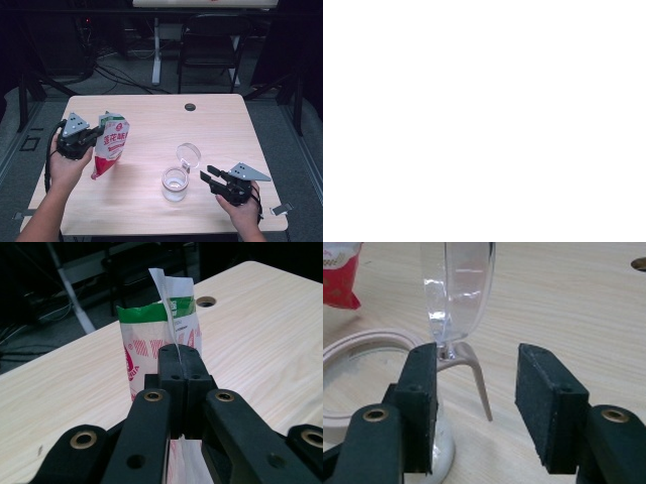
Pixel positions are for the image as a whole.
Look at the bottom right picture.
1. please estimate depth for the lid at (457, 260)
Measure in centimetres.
10.4 cm
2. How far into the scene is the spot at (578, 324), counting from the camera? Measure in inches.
12.9 in
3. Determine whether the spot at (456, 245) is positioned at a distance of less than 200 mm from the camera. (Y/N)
Y
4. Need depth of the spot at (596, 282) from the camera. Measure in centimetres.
39.1 cm
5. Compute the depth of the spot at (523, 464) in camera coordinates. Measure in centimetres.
21.5 cm
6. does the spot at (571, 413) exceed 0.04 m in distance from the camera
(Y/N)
Y
